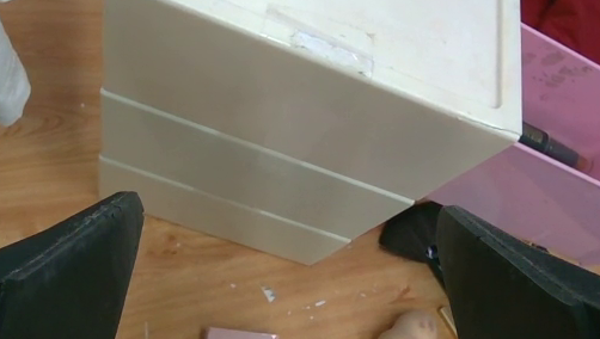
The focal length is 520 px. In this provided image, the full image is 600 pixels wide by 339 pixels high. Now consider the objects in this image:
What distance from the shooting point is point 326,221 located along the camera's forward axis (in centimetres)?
32.1

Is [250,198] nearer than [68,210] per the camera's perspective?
Yes

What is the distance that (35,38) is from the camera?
0.407 meters

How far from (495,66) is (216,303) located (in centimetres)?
25.8

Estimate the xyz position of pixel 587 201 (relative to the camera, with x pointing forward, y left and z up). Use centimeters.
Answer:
(24.3, -13.4, -1.5)

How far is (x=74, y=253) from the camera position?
10.3cm

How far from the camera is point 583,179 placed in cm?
22.6

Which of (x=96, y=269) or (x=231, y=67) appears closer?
(x=96, y=269)

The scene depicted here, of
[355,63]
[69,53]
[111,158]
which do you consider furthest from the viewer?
[69,53]

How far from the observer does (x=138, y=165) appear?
0.994ft

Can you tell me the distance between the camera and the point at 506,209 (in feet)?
0.901

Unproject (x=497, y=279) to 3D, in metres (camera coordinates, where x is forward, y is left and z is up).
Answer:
(0.107, -0.040, -0.022)

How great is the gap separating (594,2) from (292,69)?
628 mm

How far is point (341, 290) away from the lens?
1.367ft

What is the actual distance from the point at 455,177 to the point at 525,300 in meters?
0.171

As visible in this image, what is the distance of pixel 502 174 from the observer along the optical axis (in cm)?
24.3

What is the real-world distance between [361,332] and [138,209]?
0.989ft

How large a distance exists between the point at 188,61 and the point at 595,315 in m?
0.168

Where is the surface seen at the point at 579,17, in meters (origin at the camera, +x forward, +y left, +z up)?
(0.609, -0.332, 0.182)

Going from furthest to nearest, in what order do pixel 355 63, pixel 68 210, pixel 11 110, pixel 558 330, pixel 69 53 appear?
pixel 69 53 → pixel 68 210 → pixel 11 110 → pixel 355 63 → pixel 558 330

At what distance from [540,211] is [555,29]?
16.78 inches

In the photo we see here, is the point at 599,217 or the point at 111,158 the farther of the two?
the point at 111,158

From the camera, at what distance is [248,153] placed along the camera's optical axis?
26.2 cm
